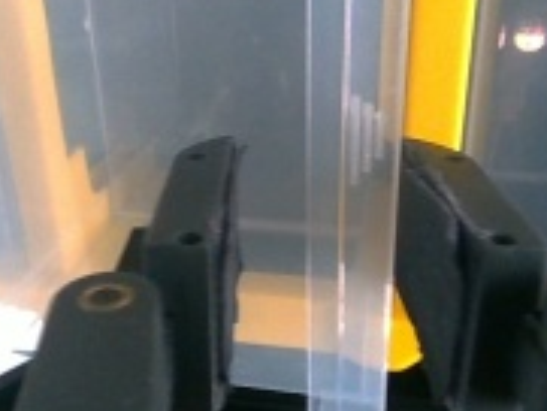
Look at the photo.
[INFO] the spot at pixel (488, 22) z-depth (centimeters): 13.2
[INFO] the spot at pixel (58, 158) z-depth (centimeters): 16.2
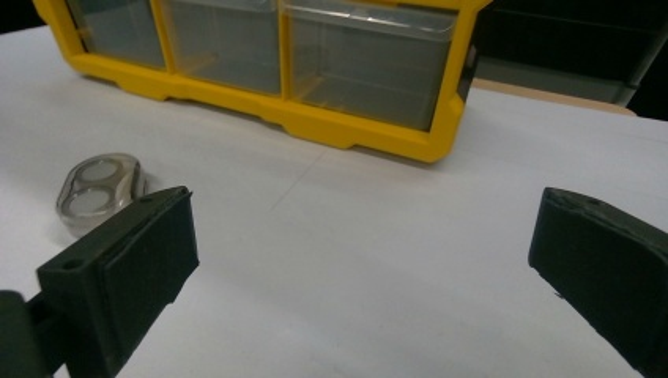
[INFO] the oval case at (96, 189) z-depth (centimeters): 19.6
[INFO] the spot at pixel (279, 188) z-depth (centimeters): 23.2
